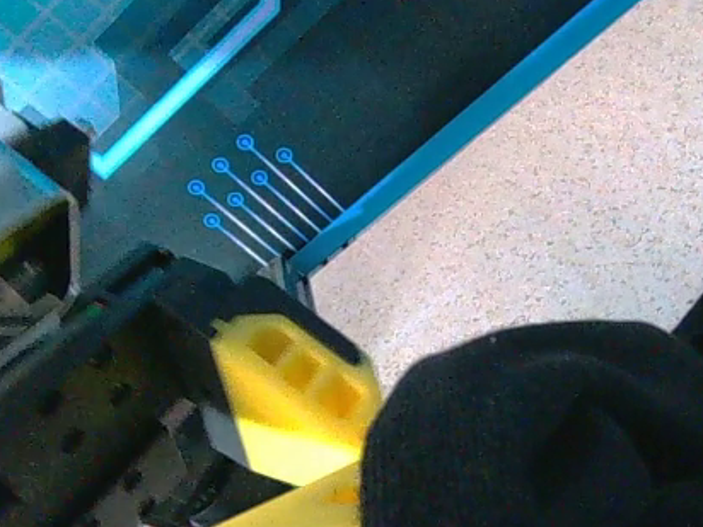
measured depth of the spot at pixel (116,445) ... 18.3 cm
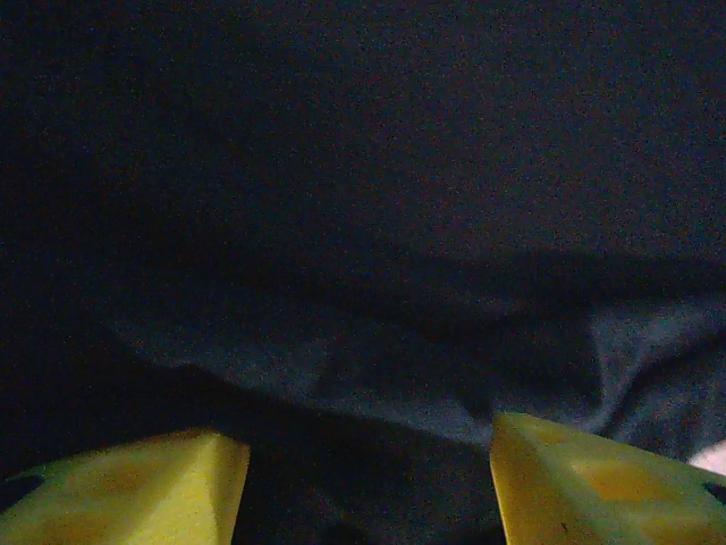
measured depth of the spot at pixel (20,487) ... 6.1 cm
